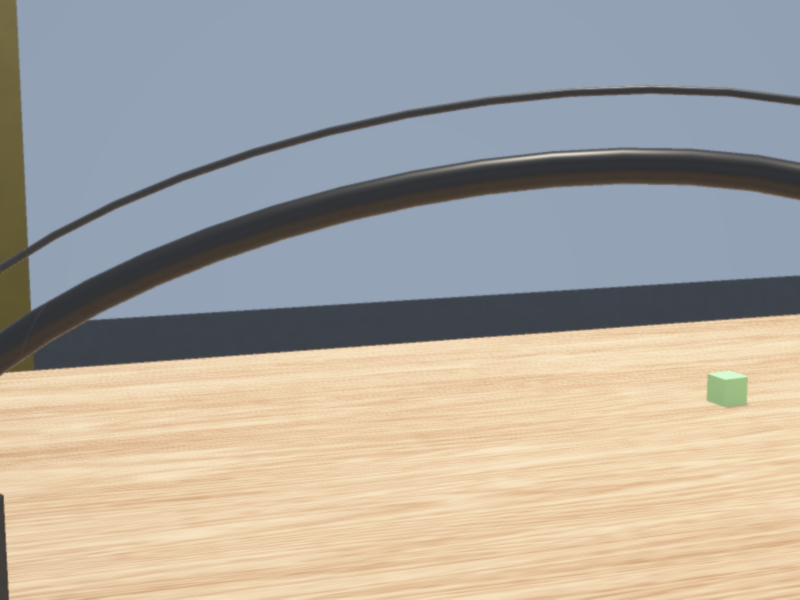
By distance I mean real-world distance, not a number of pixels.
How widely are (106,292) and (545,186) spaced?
0.509ft

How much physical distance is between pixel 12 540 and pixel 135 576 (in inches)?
3.06

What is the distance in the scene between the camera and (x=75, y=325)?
490 millimetres

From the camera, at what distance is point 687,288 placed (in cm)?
552.8

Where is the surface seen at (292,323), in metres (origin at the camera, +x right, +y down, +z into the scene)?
(-0.368, 0.080, 4.834)

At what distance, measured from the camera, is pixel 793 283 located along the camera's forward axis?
564.2 cm

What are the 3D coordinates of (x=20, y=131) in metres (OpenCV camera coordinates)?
(-0.630, -0.280, 2.347)

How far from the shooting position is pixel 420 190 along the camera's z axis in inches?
19.06

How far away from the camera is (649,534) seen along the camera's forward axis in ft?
2.120

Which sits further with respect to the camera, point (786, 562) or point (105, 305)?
point (786, 562)

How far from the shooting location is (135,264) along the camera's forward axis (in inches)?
19.19

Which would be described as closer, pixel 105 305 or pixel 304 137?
pixel 105 305

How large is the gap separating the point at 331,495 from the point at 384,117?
24.5 cm

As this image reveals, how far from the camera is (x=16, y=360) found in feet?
1.602

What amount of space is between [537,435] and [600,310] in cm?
430.5

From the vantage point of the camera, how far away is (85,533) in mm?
648

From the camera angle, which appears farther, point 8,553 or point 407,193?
point 8,553
